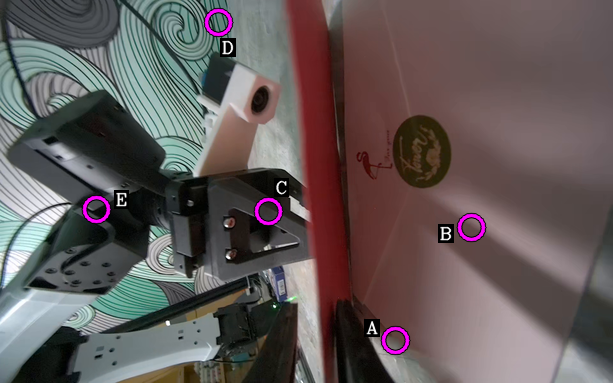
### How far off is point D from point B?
~0.563m.

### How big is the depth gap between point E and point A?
~0.051m.

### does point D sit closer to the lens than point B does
No.

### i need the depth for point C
~0.145m.

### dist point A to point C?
~0.114m.

